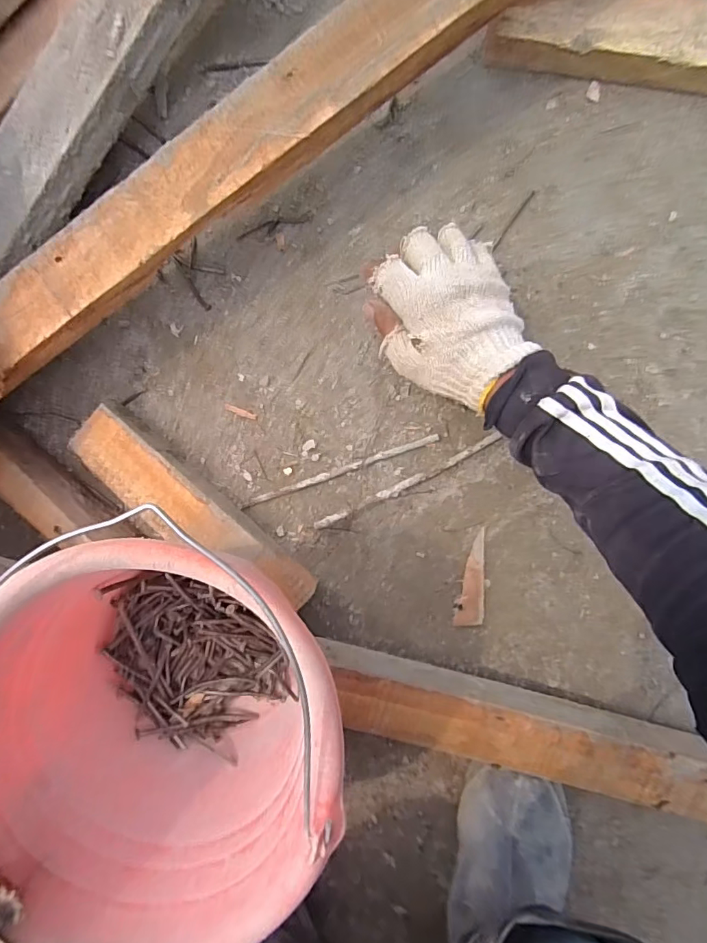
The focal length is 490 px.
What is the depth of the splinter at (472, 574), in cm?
46.3
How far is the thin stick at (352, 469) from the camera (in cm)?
46.9
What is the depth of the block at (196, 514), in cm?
46.7
